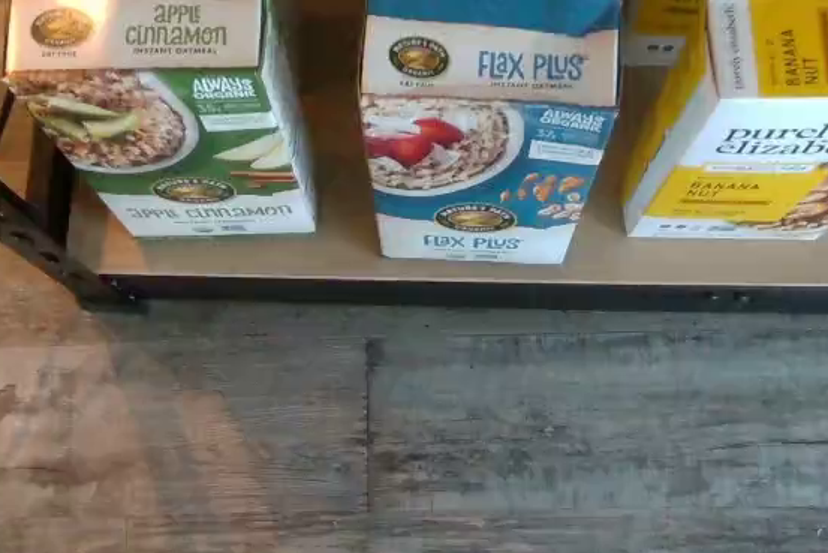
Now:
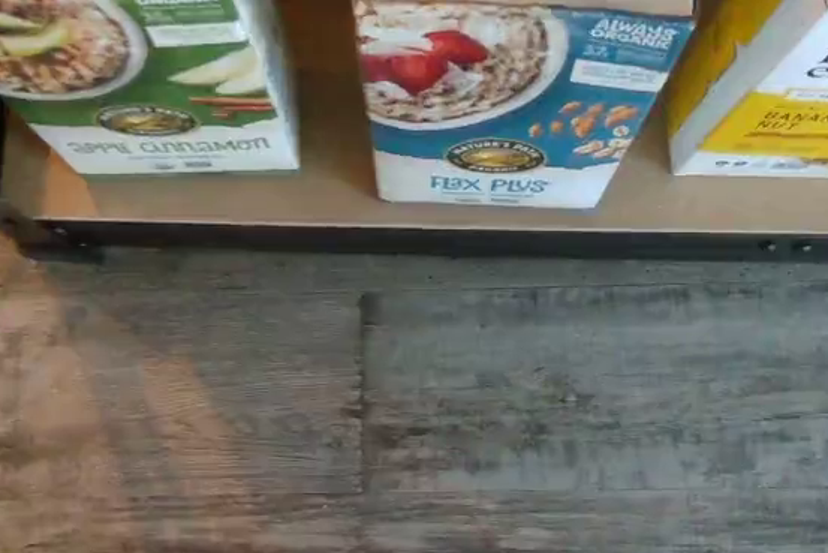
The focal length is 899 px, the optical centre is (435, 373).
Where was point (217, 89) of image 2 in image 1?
[252, 165]
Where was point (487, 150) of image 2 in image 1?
[468, 213]
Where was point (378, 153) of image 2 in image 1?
[380, 216]
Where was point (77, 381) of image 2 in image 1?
[122, 415]
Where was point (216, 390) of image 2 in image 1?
[241, 422]
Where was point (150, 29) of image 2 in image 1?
[203, 117]
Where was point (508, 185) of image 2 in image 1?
[487, 242]
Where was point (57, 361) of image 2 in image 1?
[106, 398]
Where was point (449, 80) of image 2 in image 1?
[435, 156]
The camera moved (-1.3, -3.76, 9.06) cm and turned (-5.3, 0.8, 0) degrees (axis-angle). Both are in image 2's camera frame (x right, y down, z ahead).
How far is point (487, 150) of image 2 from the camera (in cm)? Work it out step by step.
Match in image 1: (468, 213)
Lens distortion: small
Without the rotation = (468, 213) rotated by (5.3, -0.8, 0) degrees = (456, 126)
Disparity in x = 456 - 487 = -31 px
Pixels from centre = 456 - 435 = 21 px
Depth = (focal length * move right - pixels from centre * move ahead) / disparity = (899 * (-1.3) - 21 * 9.06) / (-31) = (-1168.7 - 190.26) / (-31) = -1358.96 / (-31) = 43.8 cm
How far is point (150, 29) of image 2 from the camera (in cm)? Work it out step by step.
Match in image 1: (203, 117)
Lens distortion: small
Without the rotation = (203, 117) rotated by (5.3, -0.8, 0) degrees = (182, 23)
Disparity in x = 182 - 150 = 32 px
Pixels from centre = 182 - 435 = -253 px
Depth = (focal length * move right - pixels from centre * move ahead) / disparity = (899 * (-1.3) - (-253) * 9.06) / 32 = (-1168.7 - (-2292.18)) / 32 = 1123.48 / 32 = 35.1 cm
